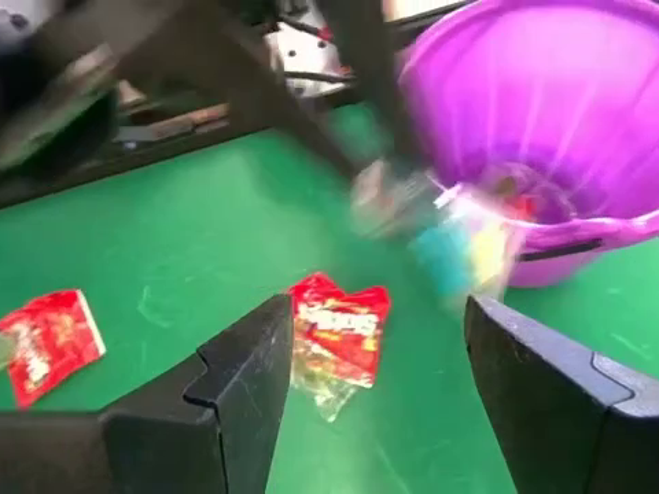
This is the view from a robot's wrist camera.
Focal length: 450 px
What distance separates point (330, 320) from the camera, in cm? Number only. 31.4
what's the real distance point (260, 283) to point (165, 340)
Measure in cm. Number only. 8.5
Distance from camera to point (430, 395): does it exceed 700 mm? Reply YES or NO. NO.
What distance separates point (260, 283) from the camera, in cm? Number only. 35.6
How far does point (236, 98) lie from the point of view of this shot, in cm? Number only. 10.1
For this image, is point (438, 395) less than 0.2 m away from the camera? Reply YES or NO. NO.
